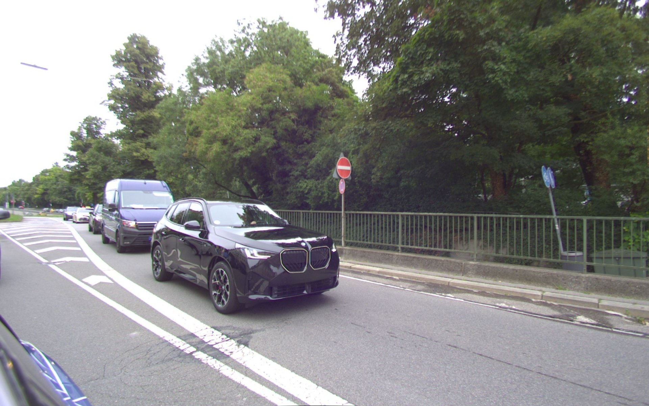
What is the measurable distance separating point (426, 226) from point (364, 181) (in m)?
3.42

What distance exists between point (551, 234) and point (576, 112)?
4.70m

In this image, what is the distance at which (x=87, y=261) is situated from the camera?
9.50m

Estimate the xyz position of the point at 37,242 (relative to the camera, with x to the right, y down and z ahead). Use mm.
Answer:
(-12346, 1727, 14743)

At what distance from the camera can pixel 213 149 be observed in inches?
667

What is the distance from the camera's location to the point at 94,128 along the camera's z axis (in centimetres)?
5615

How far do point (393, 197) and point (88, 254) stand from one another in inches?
477

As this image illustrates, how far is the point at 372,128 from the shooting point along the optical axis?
33.6 ft

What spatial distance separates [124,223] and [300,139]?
11.5 meters

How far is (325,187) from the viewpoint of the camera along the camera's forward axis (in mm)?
17632

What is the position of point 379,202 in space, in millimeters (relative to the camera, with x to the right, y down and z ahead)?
(2883, 35, 16188)

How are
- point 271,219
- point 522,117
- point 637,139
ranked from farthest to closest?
1. point 522,117
2. point 637,139
3. point 271,219

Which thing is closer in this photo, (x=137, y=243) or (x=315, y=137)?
(x=137, y=243)

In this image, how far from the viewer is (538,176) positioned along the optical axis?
12674 mm

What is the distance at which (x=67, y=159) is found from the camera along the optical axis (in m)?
53.5

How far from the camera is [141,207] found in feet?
38.9

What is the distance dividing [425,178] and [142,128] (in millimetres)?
34996

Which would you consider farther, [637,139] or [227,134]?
[227,134]

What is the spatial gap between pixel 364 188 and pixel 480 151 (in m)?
6.08

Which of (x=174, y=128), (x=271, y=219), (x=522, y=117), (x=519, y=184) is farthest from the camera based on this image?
(x=174, y=128)

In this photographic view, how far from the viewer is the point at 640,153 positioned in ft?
31.0

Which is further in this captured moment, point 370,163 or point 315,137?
point 315,137

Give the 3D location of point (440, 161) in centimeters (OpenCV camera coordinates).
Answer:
(538, -176, 1503)
